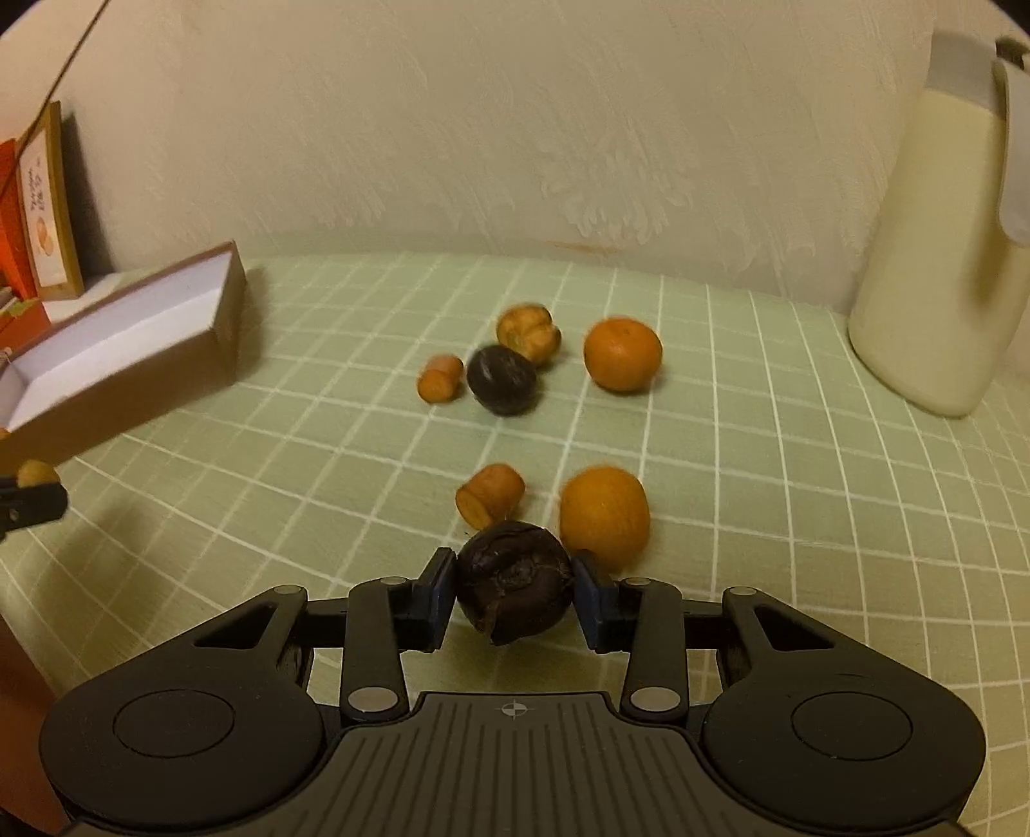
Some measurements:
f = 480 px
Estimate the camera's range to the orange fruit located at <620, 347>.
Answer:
9.7in
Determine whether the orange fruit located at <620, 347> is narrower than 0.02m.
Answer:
no
